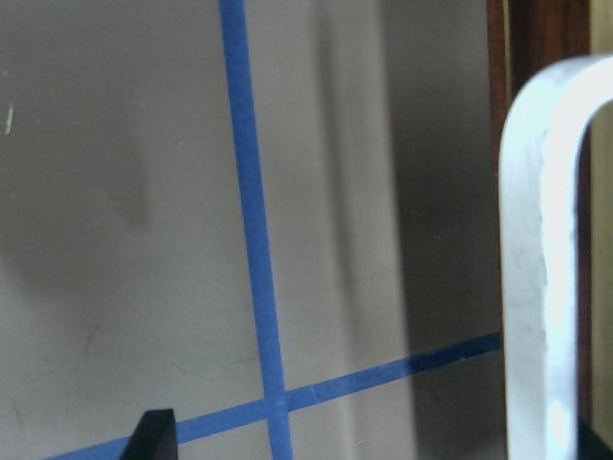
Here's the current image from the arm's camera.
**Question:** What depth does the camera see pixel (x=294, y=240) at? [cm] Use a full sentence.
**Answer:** From the lens, pixel (x=294, y=240) is about 25.2 centimeters away.

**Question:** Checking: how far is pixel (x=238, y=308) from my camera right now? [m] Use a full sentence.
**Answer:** The camera is separated from pixel (x=238, y=308) by 0.247 meters.

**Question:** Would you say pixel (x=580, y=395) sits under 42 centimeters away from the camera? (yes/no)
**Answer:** Yes

